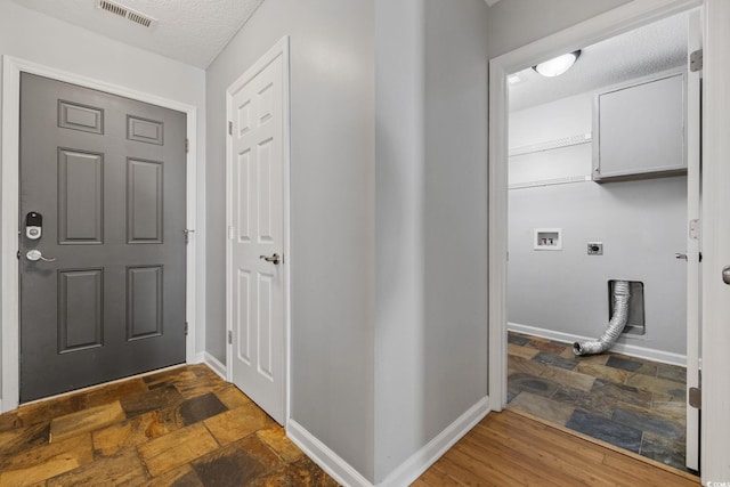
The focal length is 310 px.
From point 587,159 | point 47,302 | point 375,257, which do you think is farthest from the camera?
point 587,159

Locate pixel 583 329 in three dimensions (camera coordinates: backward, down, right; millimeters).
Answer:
(-3156, 861, 2198)

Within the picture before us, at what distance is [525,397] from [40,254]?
11.0 feet

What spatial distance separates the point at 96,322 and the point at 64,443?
2.80 feet

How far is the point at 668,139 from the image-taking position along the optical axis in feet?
8.23

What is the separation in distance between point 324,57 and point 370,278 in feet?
3.53

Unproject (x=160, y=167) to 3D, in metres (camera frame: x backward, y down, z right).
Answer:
(-2.52, -0.61, -1.65)

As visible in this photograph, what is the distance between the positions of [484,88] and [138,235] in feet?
8.79

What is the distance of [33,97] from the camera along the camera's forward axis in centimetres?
203

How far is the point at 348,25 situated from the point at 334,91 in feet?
0.88

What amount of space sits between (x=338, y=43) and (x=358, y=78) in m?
0.25

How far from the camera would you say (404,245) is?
54.7 inches

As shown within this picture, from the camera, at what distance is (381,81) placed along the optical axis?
1273 millimetres

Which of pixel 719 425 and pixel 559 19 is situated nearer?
pixel 719 425

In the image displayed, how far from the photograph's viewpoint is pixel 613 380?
239cm

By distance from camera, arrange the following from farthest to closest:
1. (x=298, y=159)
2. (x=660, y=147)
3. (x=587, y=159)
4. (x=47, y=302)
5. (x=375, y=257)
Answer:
(x=587, y=159) → (x=660, y=147) → (x=47, y=302) → (x=298, y=159) → (x=375, y=257)

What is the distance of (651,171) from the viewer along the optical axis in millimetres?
2572

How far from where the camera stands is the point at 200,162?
2.73 m

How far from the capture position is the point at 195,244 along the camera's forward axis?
2697mm

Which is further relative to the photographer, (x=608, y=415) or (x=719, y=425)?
(x=608, y=415)

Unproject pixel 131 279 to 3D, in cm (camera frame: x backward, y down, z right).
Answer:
(-239, 28, -178)

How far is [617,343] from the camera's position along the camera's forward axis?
2990 millimetres

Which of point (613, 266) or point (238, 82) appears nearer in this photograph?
point (238, 82)
